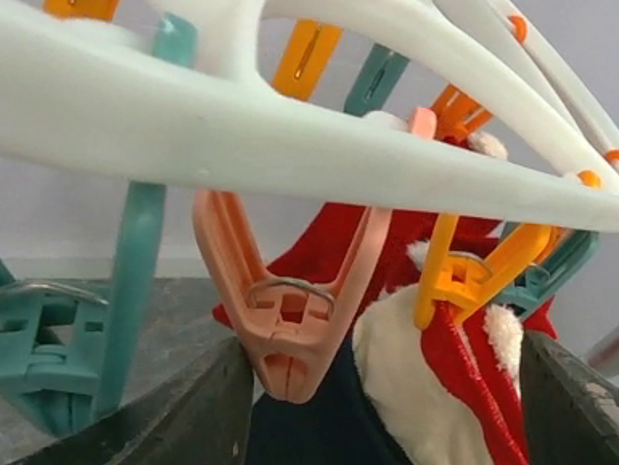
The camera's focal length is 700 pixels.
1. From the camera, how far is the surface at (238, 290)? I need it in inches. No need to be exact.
I'd estimate 5in.
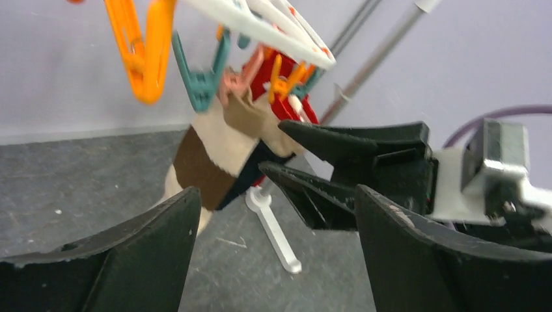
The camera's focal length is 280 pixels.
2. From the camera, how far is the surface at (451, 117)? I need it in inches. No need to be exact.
I'd estimate 25in.
